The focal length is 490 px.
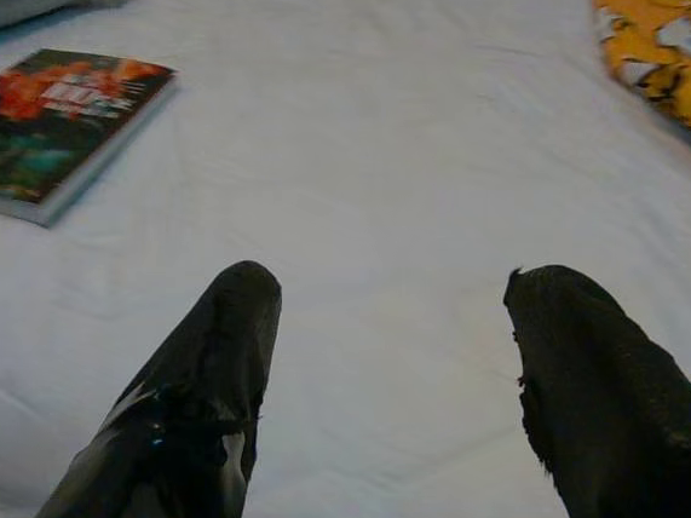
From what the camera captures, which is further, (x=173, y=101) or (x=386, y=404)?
(x=173, y=101)

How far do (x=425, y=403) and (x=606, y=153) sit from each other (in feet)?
1.077

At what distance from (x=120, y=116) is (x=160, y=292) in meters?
0.177

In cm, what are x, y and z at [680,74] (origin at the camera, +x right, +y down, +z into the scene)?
(33.9, -18.6, 47.6)

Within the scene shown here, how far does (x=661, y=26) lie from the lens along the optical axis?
67.4 cm

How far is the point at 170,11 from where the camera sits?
563 millimetres

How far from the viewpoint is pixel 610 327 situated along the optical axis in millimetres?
73

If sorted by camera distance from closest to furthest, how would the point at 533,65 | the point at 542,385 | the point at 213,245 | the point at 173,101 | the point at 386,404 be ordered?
the point at 542,385, the point at 386,404, the point at 213,245, the point at 173,101, the point at 533,65

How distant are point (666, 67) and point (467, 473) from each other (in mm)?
478

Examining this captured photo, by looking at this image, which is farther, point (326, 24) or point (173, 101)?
point (326, 24)

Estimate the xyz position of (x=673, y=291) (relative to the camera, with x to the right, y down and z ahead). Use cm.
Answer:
(23.3, 2.3, 33.9)

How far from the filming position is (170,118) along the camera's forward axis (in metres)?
0.421

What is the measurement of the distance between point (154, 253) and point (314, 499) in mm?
182

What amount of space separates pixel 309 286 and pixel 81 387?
0.140 metres

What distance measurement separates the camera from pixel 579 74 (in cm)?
56.7

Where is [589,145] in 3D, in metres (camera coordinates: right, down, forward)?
(0.236, -0.109, 0.460)

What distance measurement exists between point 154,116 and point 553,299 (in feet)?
1.349

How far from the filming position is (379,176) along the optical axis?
39.8 cm

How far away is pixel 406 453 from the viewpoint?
0.848 feet

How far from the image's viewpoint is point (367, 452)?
25.9cm

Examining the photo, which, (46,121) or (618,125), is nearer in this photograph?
(46,121)

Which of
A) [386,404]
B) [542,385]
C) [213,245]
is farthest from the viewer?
[213,245]

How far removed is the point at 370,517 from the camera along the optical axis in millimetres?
246
